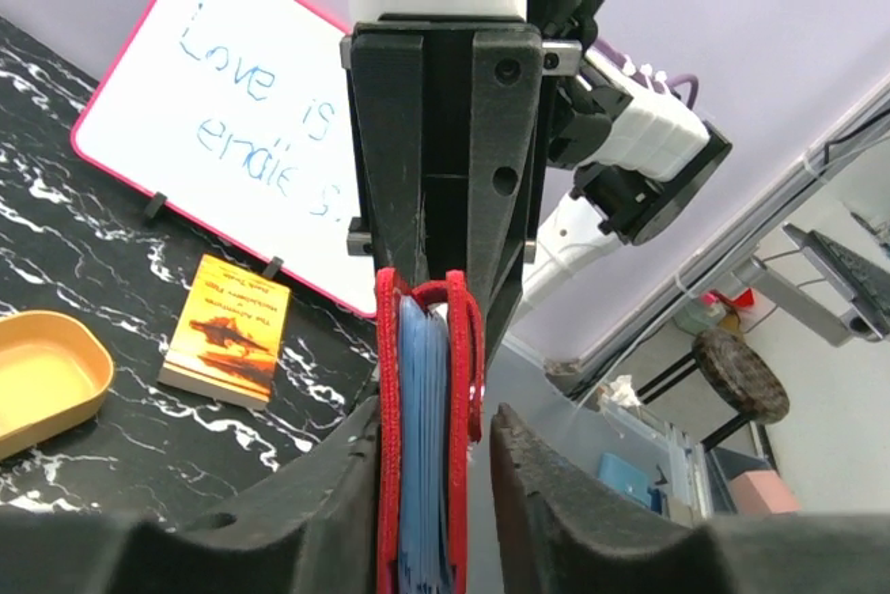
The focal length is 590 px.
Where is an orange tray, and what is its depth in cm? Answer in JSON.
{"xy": [26, 360], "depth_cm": 50.8}
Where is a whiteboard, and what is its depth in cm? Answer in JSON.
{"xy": [214, 118], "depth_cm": 70.2}
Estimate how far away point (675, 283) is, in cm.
81.7
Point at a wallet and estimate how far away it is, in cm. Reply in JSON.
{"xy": [430, 345], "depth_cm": 11.9}
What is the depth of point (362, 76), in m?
0.178
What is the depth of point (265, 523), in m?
0.069
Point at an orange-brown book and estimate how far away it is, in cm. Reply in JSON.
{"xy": [222, 354], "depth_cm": 60.5}
